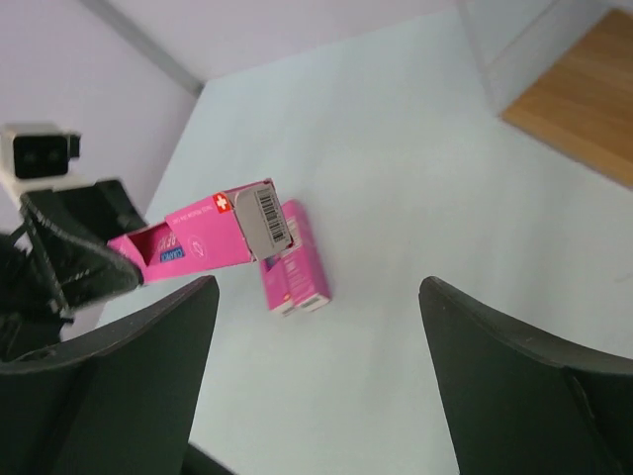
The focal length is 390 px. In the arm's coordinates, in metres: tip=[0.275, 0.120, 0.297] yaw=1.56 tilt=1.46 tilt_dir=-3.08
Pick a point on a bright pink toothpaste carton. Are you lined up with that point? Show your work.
Bright pink toothpaste carton: at (235, 227)
Where the gripper would land if lowered straight down: (490, 392)
Gap right in the image ≈ -0.044 m
Gap up in the image ≈ 0.040 m
Image right, in the arm's axes = (cos(yaw), sin(yaw)) = (cos(1.56), sin(1.56)) = (0.011, 1.000)
Image up, in the arm's axes = (-sin(yaw), cos(yaw)) = (-1.000, 0.011)
Move = gap right × image right + gap up × image up = -0.044 × (0.011, 1.000) + 0.040 × (-1.000, 0.011) = (-0.040, -0.044) m
Goal = tip + move = (0.275, 0.120) + (-0.040, -0.044) = (0.235, 0.076) m
Length of the move = √((-0.040)² + (-0.044)²) = 0.059 m
Lined up (within 0.02 m)? 0.059 ≥ 0.02, so no
